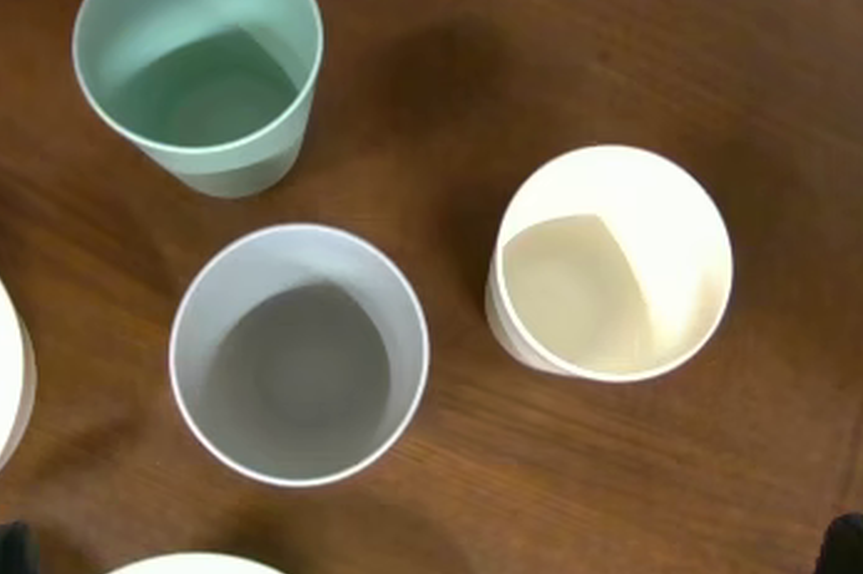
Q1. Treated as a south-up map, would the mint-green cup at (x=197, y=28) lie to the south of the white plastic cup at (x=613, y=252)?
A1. yes

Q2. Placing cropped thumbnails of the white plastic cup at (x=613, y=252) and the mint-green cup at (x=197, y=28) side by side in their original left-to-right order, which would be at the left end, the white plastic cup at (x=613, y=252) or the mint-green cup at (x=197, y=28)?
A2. the mint-green cup

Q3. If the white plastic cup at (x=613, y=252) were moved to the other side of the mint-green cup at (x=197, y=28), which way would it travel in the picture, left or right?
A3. left

